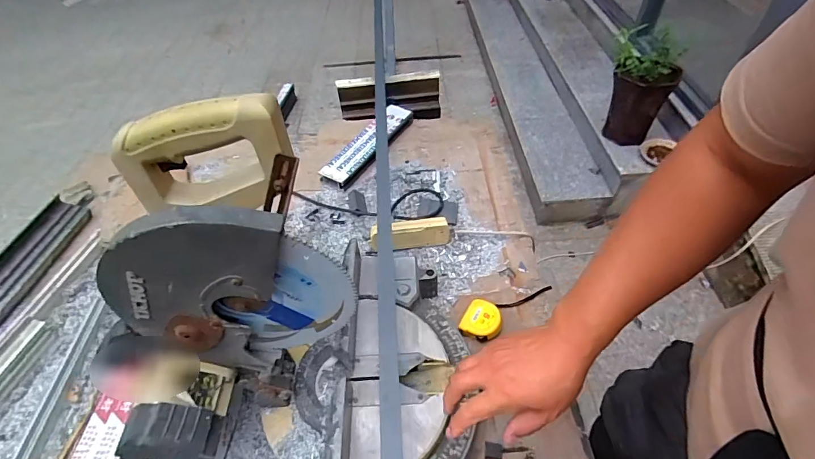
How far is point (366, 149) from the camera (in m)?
1.10
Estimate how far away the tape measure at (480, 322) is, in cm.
76.4
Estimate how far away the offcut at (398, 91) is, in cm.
127.6
